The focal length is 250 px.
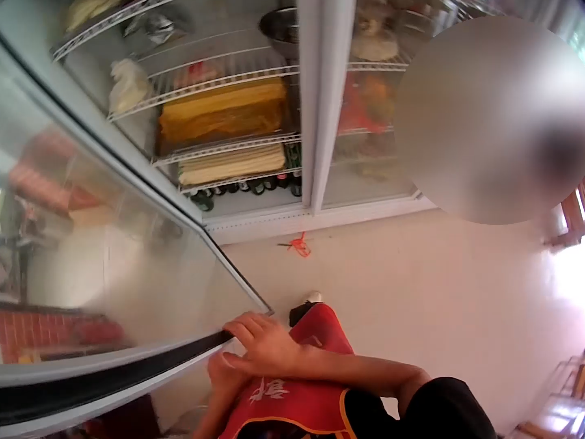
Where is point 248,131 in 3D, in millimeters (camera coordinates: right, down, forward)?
(-136, -280, 744)

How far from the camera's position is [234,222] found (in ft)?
4.150

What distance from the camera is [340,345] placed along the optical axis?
570 millimetres

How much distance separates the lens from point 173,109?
760mm

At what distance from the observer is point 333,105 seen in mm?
542

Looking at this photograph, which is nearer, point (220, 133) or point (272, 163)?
point (220, 133)

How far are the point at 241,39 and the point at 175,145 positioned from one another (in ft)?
1.718

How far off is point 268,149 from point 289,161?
14.3 centimetres

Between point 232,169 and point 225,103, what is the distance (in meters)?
0.262

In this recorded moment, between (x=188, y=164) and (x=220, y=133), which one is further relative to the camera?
(x=188, y=164)

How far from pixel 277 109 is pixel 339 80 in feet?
1.119

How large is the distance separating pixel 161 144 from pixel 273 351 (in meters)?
0.744

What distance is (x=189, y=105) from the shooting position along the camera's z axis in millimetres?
767

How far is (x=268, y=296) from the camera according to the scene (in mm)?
1575

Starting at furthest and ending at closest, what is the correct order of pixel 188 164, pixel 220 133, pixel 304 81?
pixel 188 164 → pixel 220 133 → pixel 304 81

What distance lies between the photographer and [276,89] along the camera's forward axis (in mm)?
776

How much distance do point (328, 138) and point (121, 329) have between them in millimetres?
1774

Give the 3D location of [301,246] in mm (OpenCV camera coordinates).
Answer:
(53, 163, 1514)

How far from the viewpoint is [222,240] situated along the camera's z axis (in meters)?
1.279

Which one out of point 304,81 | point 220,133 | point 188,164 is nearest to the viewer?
point 304,81

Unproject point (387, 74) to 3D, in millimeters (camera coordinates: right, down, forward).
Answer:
(335, -499, 712)

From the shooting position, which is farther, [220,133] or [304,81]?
[220,133]

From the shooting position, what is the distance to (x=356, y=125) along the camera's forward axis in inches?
29.10
